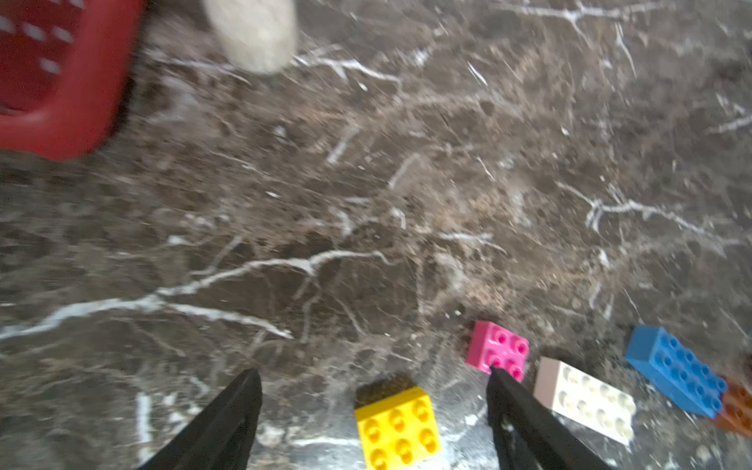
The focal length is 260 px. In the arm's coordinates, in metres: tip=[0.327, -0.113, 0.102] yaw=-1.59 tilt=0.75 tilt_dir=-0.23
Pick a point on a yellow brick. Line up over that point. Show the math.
Yellow brick: at (398, 427)
Spot straight below the gripper: (347, 347)
Offset right in the image ≈ 0.030 m
Offset up in the image ≈ -0.041 m
Image right, in the arm's axes = (cos(yaw), sin(yaw)) = (cos(-1.59), sin(-1.59)) = (-0.019, -1.000)
Image up, in the arm's axes = (-sin(yaw), cos(yaw)) = (1.000, -0.019)
Move = offset right × image right + offset up × image up = 0.030 × (-0.019, -1.000) + (-0.041) × (1.000, -0.019) = (-0.042, -0.029) m
New position = tip + move = (0.327, -0.113) + (-0.042, -0.029) = (0.285, -0.142) m
Length of the move = √((-0.042)² + (-0.029)²) = 0.051 m
Already lined up (within 0.02 m)? 0.051 ≥ 0.02, so no
